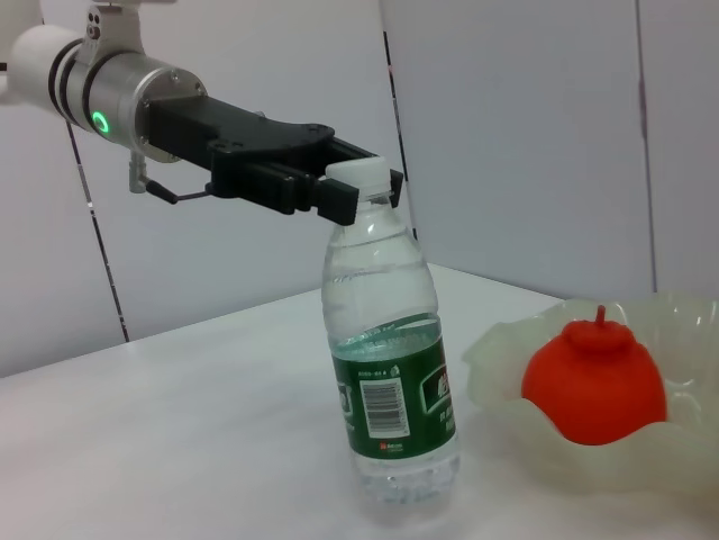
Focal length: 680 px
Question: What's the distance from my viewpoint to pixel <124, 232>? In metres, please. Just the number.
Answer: 0.864

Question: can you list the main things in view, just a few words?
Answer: robot gripper, water bottle, wavy bowl, red object

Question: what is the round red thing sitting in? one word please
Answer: bowl

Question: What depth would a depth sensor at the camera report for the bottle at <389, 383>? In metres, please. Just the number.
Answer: 0.369

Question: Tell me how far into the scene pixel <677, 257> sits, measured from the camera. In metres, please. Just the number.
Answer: 0.584

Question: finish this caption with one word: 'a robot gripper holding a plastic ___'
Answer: bottle

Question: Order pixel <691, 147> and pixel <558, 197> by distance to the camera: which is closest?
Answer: pixel <691, 147>

